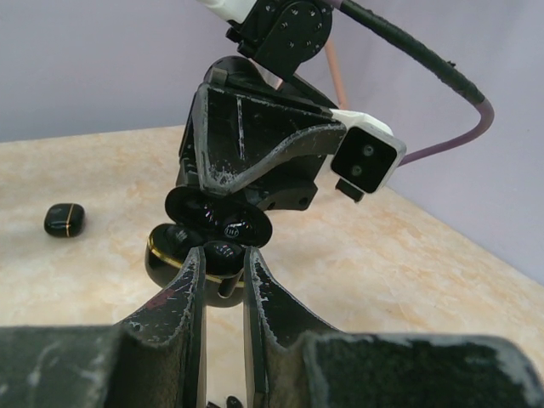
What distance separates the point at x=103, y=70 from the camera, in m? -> That's 0.667m.
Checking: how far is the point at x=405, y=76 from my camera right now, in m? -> It's 0.667m away.
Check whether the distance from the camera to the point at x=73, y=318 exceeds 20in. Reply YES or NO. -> NO
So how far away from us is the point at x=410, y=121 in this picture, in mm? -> The point at x=410, y=121 sits about 675mm away.
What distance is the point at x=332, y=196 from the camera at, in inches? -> Roughly 25.7in.
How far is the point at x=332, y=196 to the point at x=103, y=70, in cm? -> Somewhere around 48.7cm.
